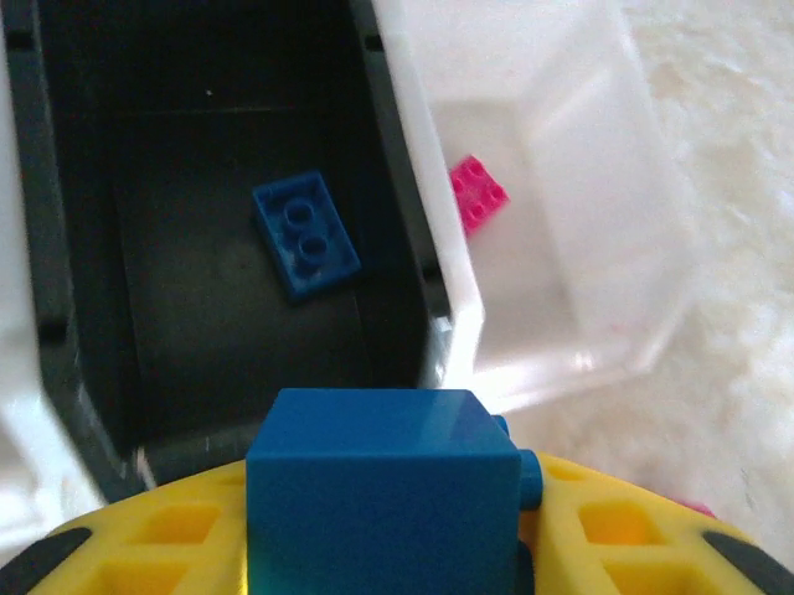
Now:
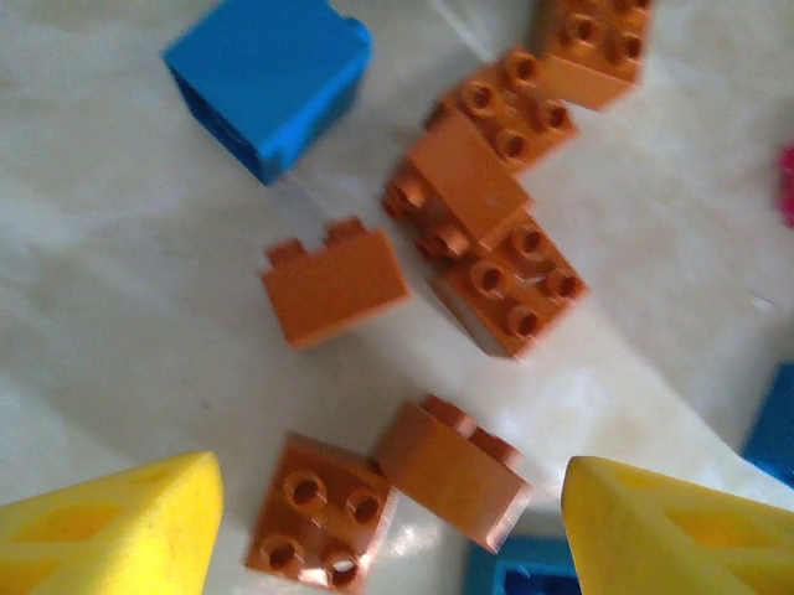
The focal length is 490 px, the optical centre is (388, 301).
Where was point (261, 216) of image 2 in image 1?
out of view
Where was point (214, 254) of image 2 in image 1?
out of view
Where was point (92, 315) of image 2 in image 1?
out of view
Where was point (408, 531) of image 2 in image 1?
out of view
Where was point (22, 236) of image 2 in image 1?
out of view
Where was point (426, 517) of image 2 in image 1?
out of view
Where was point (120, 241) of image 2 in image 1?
out of view
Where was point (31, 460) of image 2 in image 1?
out of view
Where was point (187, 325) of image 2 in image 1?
out of view
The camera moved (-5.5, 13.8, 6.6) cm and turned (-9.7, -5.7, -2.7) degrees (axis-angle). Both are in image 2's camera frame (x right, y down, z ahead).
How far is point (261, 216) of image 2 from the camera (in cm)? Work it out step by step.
In image 1: out of view, so can't triangulate
Depth ≈ 14.4 cm
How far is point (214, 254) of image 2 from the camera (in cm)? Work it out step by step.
In image 1: out of view, so can't triangulate
Depth ≈ 14.1 cm
